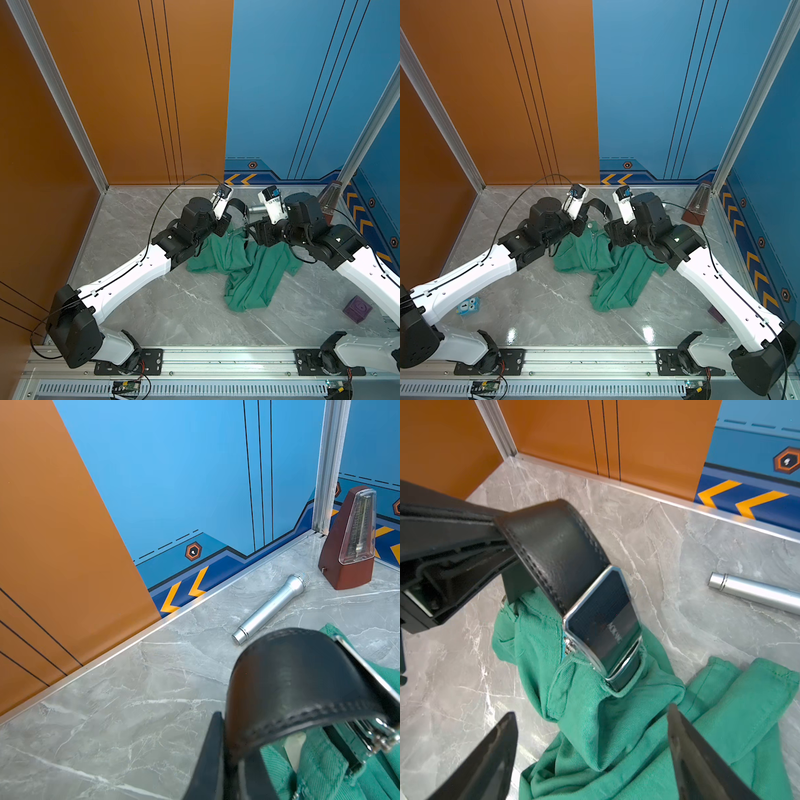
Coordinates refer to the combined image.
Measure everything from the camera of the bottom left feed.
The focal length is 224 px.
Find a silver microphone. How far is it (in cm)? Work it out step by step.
Location: (271, 607)
Edges: (236, 643), (306, 573)
Apparent size = sqrt((306 - 236)^2 + (643 - 573)^2) = 99 px
Real size ≈ 22.8 cm
Depth = focal length * real size / apparent size = 224 * 22.8 / 99 = 51.6 cm
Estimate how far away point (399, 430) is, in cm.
50.0
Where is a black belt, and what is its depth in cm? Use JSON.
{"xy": [295, 677], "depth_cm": 7.6}
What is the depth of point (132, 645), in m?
0.518
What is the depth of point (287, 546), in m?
0.719
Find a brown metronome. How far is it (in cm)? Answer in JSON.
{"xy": [350, 539], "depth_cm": 48.8}
